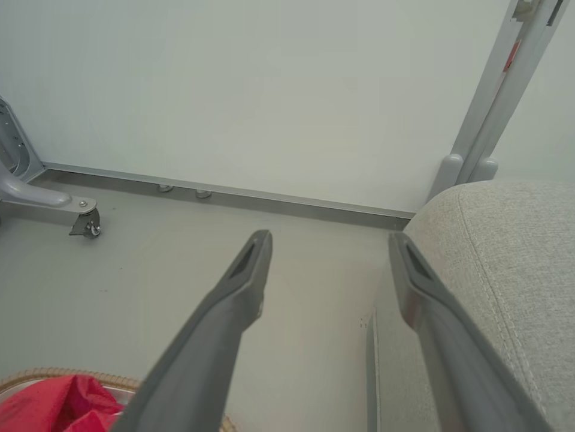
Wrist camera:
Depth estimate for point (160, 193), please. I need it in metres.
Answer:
0.822 m
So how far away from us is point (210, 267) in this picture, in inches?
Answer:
24.9 in
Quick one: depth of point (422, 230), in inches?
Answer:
12.4 in
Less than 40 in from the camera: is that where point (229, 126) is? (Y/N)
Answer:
Y
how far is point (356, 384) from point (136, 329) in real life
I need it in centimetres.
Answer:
38.5 cm
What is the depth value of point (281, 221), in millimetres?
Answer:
730 mm
